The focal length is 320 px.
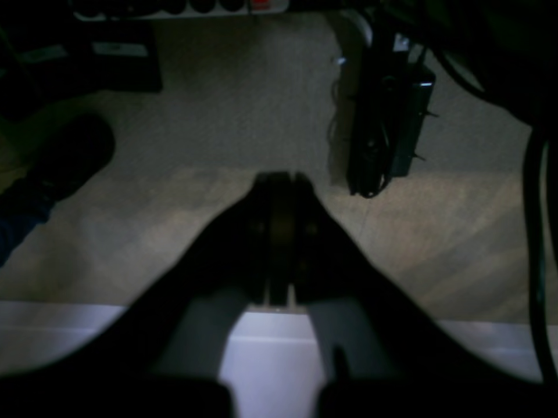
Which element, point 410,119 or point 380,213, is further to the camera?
point 380,213

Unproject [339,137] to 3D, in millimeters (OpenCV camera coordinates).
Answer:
(120, -142, 627)

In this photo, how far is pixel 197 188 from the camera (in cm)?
72.0

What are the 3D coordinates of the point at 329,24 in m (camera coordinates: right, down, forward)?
(0.080, -0.290, 0.498)

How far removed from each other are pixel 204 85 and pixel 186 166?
0.185m

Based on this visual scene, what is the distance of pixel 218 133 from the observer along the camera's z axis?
0.632 metres

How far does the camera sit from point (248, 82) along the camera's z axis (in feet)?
1.845

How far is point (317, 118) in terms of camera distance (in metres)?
0.603

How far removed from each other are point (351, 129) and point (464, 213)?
1.187ft

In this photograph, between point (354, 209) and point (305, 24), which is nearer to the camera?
point (305, 24)

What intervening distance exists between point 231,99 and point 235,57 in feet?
0.244

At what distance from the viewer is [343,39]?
1.677ft

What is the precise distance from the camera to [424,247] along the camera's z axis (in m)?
0.810

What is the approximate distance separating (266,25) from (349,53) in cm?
14.2

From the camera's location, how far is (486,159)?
0.656 m

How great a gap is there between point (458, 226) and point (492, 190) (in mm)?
112

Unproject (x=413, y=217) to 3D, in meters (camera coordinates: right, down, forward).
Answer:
(0.320, 0.022, 0.757)

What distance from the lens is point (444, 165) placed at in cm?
66.7

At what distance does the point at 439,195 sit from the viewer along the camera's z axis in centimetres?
71.4

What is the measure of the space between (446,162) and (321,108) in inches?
11.49

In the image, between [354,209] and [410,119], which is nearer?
[410,119]
